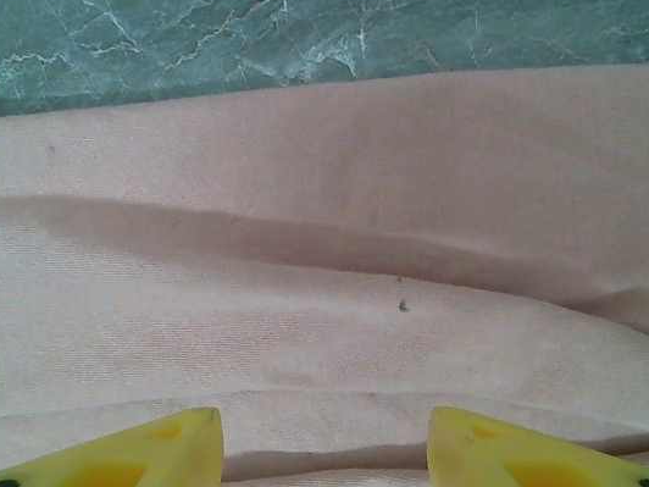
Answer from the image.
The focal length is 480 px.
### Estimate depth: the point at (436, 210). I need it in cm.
13.5

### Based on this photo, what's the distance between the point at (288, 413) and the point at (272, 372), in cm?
1.5

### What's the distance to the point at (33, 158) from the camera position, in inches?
6.1

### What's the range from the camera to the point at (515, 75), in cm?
12.5

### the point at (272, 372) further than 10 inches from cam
no

